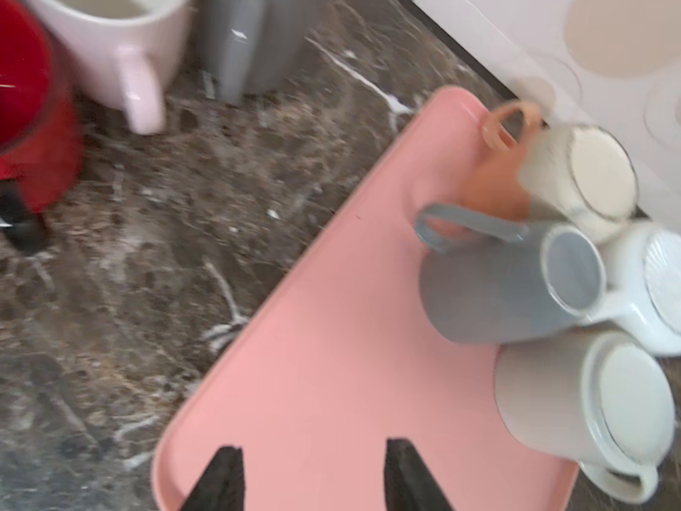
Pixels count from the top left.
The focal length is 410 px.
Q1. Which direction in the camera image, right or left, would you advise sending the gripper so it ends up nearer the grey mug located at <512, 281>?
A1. right

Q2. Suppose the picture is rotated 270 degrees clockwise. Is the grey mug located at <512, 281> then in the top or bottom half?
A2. top

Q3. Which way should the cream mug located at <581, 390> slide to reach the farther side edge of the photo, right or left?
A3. left

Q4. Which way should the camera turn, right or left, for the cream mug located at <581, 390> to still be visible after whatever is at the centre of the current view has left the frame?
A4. right

